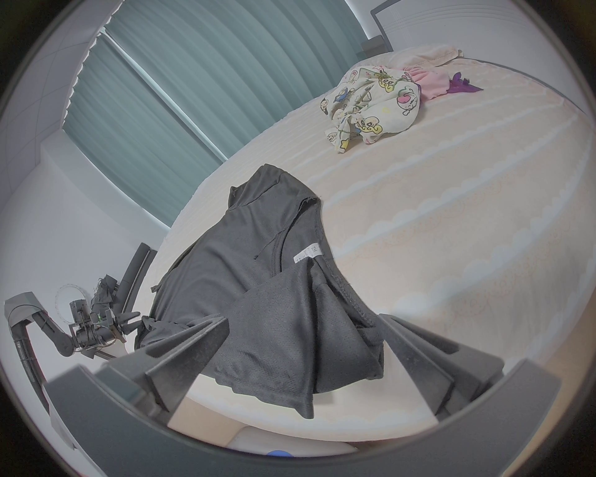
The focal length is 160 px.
In this photo, of the point at (x=379, y=296) and the point at (x=191, y=272), the one closer to the camera is the point at (x=379, y=296).
The point at (x=153, y=215) and the point at (x=438, y=167) are 298.3 cm apart.
The direct distance between the point at (x=379, y=296) and the point at (x=377, y=211) works out to 9.0 cm.
From the viewpoint of this photo, the point at (x=267, y=121) is 129.3 cm away.
The photo places the point at (x=153, y=215) at a depth of 193.9 cm.
